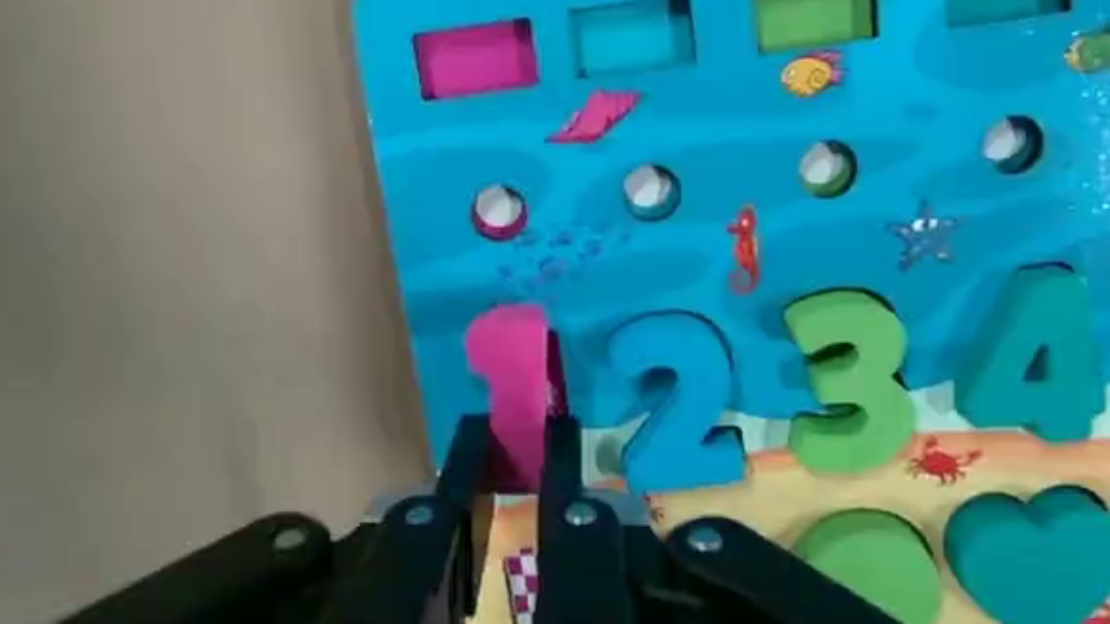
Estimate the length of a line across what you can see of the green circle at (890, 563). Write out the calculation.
Real span ~ 3.1 cm
Edges: (821, 520), (940, 594)
Span in the image = sqrt((940 - 821)**2 + (594 - 520)**2) = 140 px
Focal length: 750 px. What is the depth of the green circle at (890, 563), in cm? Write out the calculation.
Distance = focal length * real span / span in the image = 750 * 3.1 / 140 = 16.6 cm
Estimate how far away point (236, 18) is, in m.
0.160
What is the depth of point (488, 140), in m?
0.157
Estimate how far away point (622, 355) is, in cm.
16.0
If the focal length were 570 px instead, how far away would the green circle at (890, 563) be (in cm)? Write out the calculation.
Distance = focal length * real span / span in the image = 570 * 3.1 / 140 = 12.6 cm
